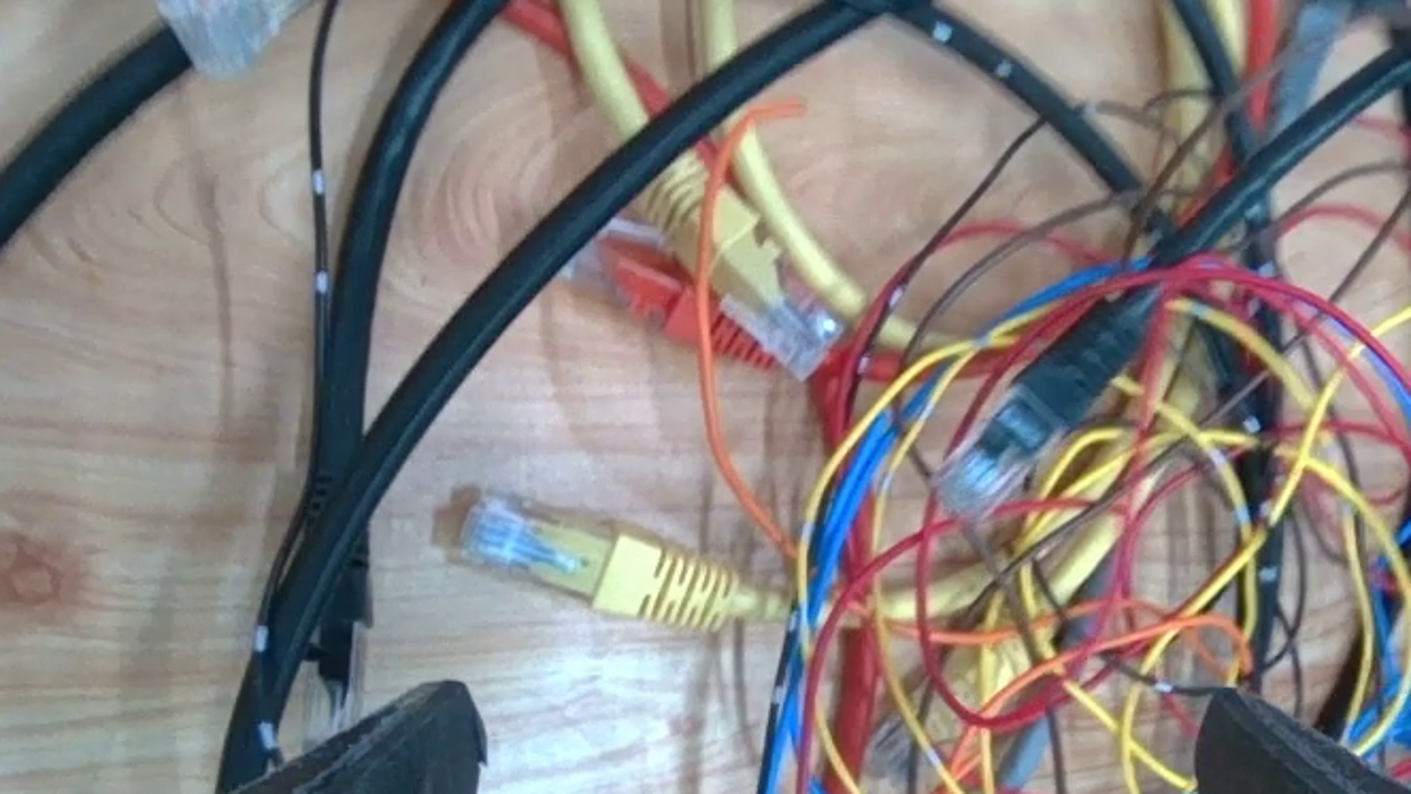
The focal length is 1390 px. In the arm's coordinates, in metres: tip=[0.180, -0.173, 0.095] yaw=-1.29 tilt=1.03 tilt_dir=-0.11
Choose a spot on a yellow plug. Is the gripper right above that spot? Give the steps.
Yellow plug: at (648, 580)
Going straight down, the gripper lands at: (548, 684)
Error right in the image ≈ 0.012 m
Error up in the image ≈ 0.017 m
Image right, in the arm's axes = (cos(yaw), sin(yaw)) = (cos(-1.29), sin(-1.29)) = (0.277, -0.961)
Image up, in the arm's axes = (-sin(yaw), cos(yaw)) = (0.961, 0.277)
Move = error right × image right + error up × image up = 0.012 × (0.277, -0.961) + 0.017 × (0.961, 0.277) = (0.020, -0.007) m
Target = tip + move = (0.180, -0.173) + (0.020, -0.007) = (0.200, -0.180) m
Length of the move = √(0.020² + (-0.007)²) = 0.021 m
Lined up (within 0.02 m)? 0.021 ≥ 0.02, so no
